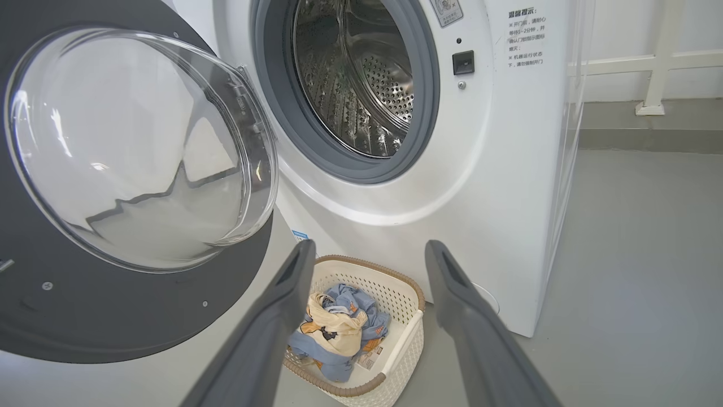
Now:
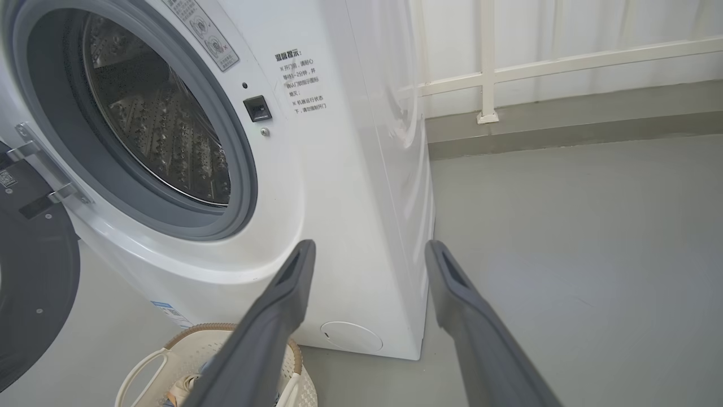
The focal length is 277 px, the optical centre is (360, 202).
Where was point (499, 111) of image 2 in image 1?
[666, 103]
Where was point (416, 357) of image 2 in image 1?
[529, 334]
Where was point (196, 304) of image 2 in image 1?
[331, 238]
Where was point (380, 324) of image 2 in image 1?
[509, 290]
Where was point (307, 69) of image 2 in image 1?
[537, 26]
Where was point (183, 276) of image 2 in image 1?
[331, 211]
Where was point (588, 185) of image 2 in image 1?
out of view
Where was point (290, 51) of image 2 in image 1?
[525, 9]
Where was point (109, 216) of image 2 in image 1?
[285, 154]
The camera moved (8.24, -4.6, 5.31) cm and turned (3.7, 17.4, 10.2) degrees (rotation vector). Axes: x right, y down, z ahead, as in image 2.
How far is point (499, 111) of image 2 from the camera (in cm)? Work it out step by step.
Match in image 1: (666, 103)
Lens distortion: too large to triangulate
Estimated depth ~ 95.3 cm
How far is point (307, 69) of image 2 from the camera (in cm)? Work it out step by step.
Match in image 1: (537, 26)
Lens distortion: small
Without the rotation = (537, 26) rotated by (-3.7, -17.4, -10.2) degrees = (405, 51)
Shift in x = 405 - 307 = 98 px
Pixels from centre = 405 - 360 = 45 px
Depth = (focal length * move right - pixels from centre * move ahead) / shift = (277 * 8.24 - 45 * 5.31) / 98 = (2282.48 - 238.95) / 98 = 2043.53 / 98 = 20.9 cm
